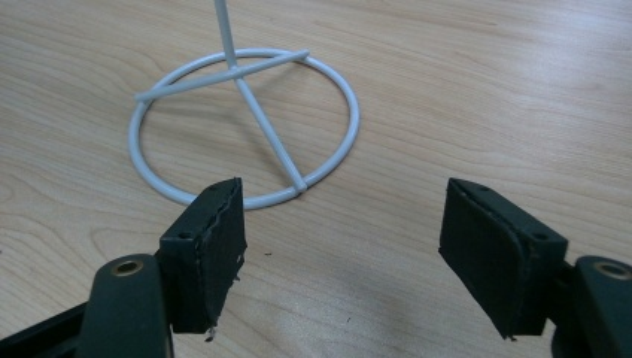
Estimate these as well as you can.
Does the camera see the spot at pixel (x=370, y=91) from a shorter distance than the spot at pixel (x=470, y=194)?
No.
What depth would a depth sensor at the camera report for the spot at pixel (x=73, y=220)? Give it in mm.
About 157mm from the camera.
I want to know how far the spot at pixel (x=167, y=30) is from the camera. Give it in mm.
About 261mm from the camera.
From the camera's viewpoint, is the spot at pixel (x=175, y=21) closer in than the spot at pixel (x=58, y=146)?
No.
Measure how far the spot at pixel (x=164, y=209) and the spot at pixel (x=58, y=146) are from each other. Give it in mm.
~85mm
